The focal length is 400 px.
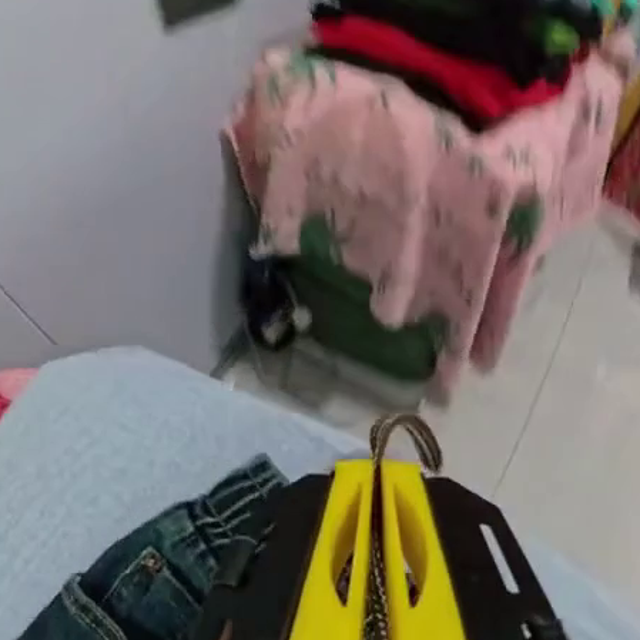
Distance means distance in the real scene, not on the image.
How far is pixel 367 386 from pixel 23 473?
83.8cm

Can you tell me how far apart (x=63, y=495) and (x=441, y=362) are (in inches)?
28.71

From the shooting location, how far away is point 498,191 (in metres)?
0.58

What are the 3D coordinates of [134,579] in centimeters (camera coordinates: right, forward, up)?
(-9.8, 15.9, -11.7)

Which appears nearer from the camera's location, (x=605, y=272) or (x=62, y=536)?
(x=62, y=536)

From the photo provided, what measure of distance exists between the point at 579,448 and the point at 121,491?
3.432ft

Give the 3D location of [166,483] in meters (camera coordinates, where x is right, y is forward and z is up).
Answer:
(-0.085, 0.196, -0.081)

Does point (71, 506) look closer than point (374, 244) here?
Yes

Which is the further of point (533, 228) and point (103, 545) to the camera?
point (533, 228)

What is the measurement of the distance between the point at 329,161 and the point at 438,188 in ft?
0.57

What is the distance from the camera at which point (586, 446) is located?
2.834 feet

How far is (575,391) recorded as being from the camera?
96.9 centimetres

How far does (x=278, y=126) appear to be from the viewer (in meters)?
0.67

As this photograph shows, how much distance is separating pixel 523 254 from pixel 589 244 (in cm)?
102.9

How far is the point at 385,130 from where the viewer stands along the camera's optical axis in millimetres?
587

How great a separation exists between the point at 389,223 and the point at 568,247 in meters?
1.07

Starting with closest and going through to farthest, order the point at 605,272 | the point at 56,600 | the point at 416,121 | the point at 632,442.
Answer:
1. the point at 56,600
2. the point at 416,121
3. the point at 632,442
4. the point at 605,272

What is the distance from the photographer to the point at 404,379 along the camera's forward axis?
35.30 inches

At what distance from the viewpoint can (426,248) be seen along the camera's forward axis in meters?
0.67

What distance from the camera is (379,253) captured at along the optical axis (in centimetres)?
69.0

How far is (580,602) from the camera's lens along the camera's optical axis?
15.0 centimetres

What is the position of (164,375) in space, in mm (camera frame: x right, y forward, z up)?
(-96, 243, -29)

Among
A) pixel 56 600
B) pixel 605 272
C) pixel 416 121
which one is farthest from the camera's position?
pixel 605 272
